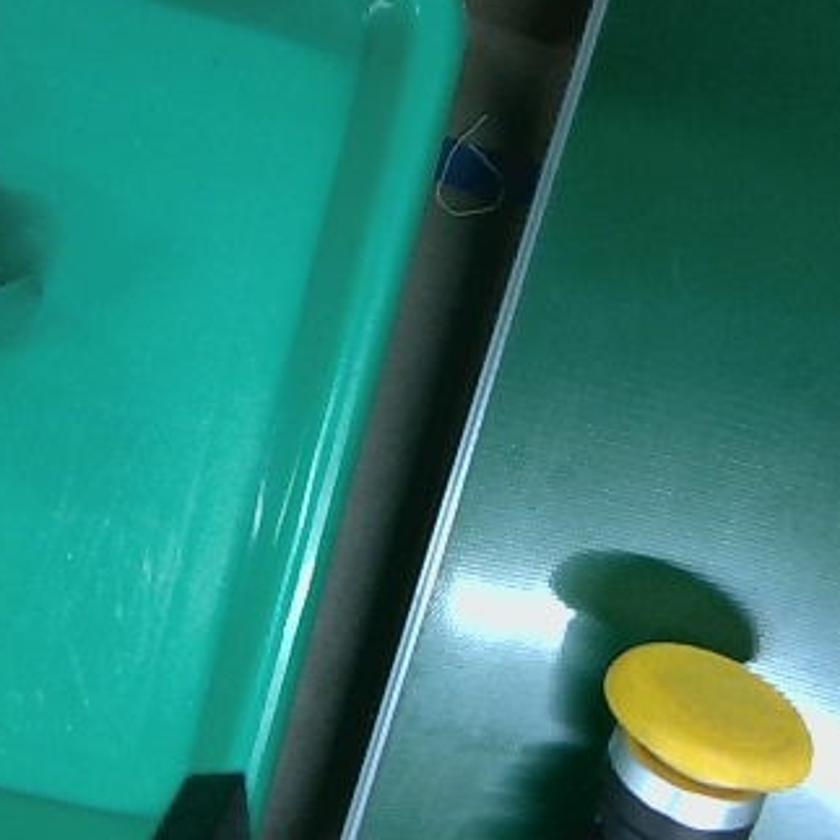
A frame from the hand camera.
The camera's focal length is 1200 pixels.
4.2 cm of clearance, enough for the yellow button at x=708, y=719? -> yes
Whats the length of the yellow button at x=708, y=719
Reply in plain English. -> Around 3.9 cm long.
